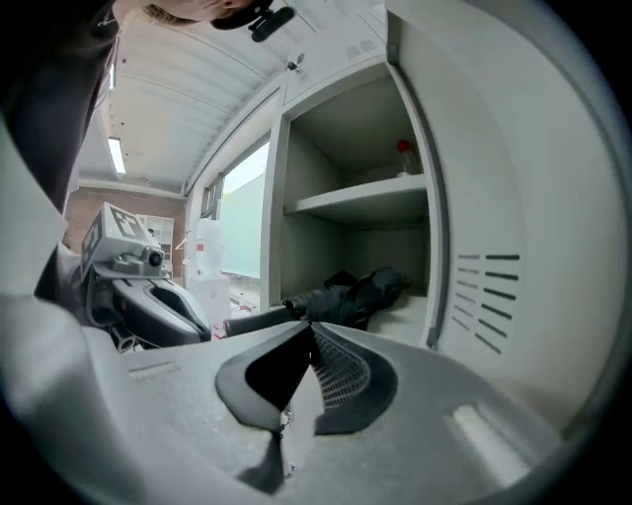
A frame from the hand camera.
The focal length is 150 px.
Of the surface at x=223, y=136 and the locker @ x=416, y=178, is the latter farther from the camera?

No.

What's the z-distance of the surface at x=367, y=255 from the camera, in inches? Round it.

22 inches.

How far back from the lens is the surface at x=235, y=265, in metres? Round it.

1.94 metres.

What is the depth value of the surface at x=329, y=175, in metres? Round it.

0.49 metres.

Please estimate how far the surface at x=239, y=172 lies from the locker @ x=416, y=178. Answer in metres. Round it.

2.57 metres.

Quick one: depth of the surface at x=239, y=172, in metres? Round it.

2.06 metres.

